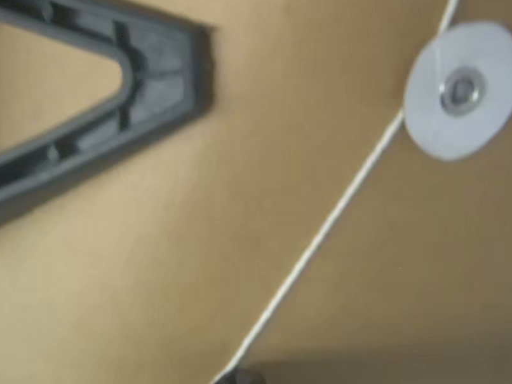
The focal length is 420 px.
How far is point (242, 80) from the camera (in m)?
0.080
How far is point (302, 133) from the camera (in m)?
0.081
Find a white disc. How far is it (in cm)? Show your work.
Location: (465, 80)
Endpoints: (424, 48), (503, 127)
Size in pixels = √((503 - 424)² + (127 - 48)²) = 112 px
True size ≈ 1.9 cm
Distance = focal length · true size / size in pixels = 420 · 1.9 / 112 = 7.1 cm
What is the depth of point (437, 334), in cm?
8.8
